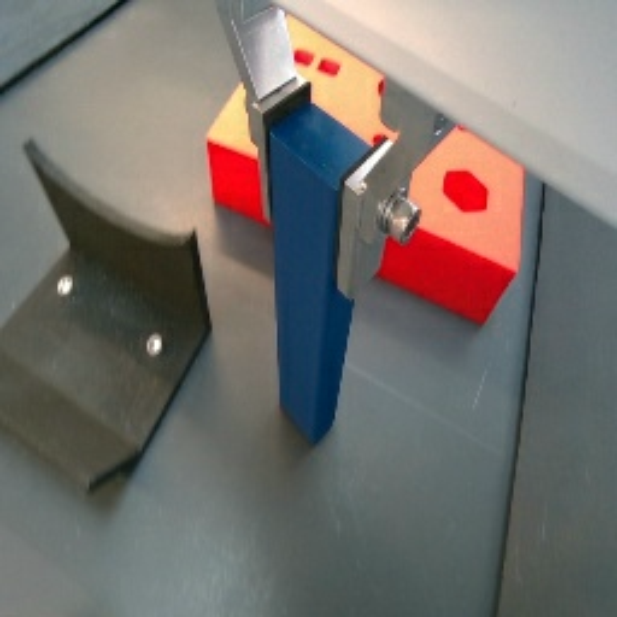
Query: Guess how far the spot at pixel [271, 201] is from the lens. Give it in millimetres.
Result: approximately 150 millimetres
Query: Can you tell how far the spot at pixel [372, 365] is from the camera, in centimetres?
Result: approximately 26.2 centimetres
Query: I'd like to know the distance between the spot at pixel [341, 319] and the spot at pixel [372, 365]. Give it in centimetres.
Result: approximately 9.9 centimetres
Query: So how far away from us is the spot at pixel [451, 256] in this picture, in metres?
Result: approximately 0.256 metres
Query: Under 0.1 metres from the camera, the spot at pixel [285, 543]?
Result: nope
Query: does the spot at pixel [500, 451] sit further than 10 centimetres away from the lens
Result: yep
